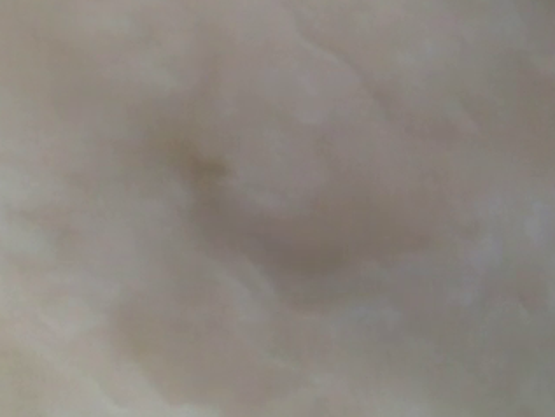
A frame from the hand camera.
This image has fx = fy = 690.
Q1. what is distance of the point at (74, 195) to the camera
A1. approximately 17.6cm

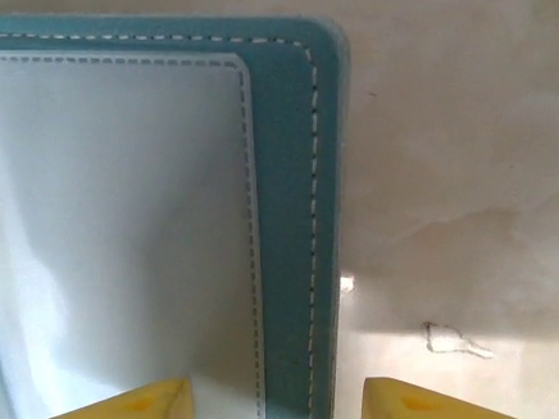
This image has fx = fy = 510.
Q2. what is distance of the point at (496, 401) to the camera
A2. approximately 11.1cm

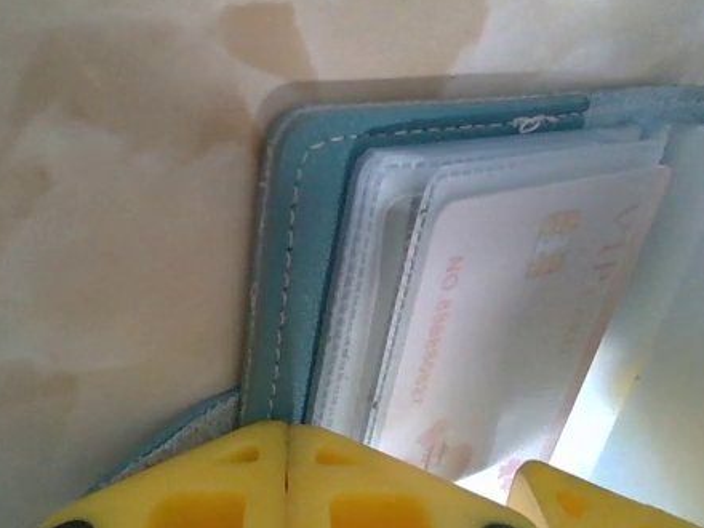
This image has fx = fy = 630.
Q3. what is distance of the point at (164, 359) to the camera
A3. approximately 7.9cm

